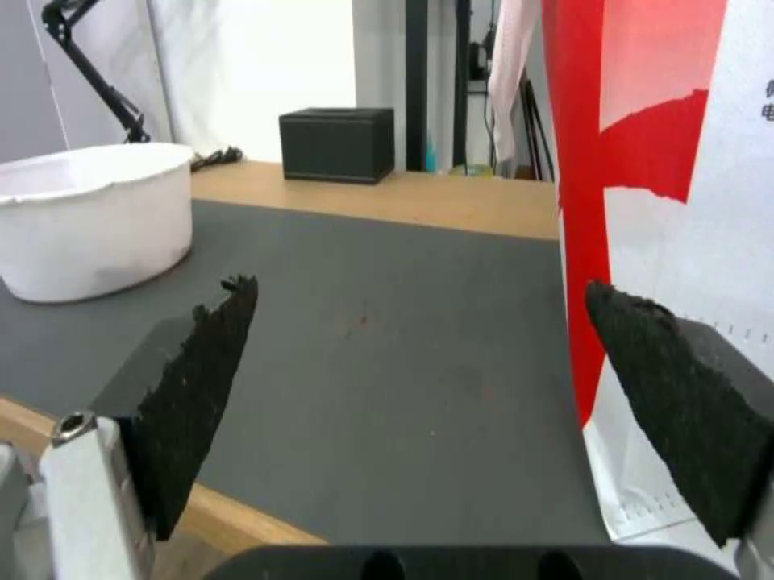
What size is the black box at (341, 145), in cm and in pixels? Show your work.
True span ≈ 22.6 cm
Edges: (281, 145), (393, 145)
Apparent span = 393 − 281 = 112 px
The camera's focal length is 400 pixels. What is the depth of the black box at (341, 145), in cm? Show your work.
Depth = focal length × true span / apparent span = 400 × 22.6 / 112 = 80.7 cm
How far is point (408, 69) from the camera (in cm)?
90.1
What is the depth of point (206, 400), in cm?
9.6
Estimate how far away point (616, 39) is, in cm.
17.6
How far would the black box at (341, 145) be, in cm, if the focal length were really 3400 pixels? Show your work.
Depth = focal length × true span / apparent span = 3400 × 22.6 / 112 = 686.1 cm
